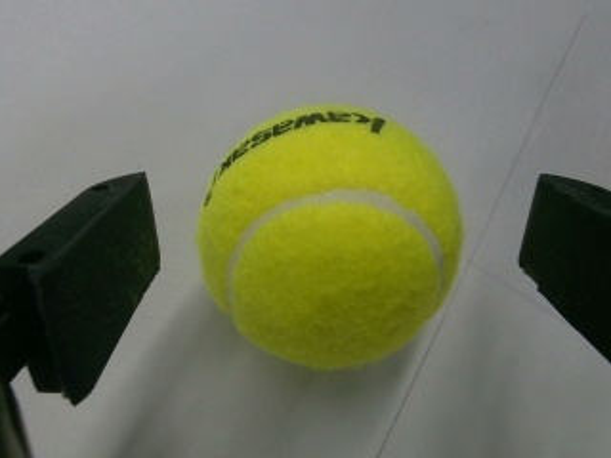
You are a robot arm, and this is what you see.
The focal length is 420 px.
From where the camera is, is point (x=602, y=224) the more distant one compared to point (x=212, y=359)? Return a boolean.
False
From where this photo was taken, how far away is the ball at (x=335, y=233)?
7.8 cm.
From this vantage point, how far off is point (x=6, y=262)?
6.2 cm.
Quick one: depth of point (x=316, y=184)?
8.0 cm.
